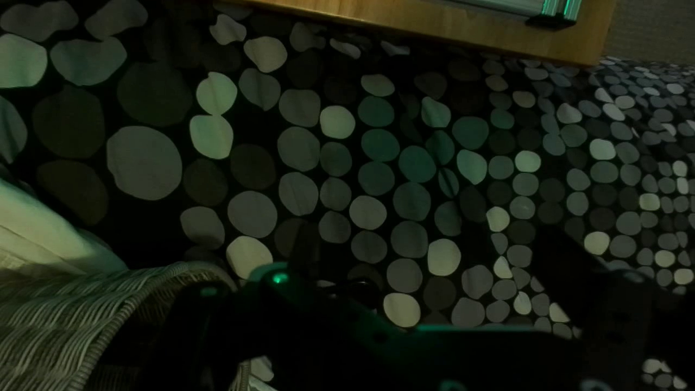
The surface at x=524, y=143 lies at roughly 47.6 cm from the camera.
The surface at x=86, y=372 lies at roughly 25.7 cm from the camera.
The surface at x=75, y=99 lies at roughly 43.4 cm from the camera.
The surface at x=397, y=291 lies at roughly 47.1 cm from the camera.
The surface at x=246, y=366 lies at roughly 49.3 cm from the camera.
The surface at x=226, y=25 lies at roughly 45.7 cm from the camera.
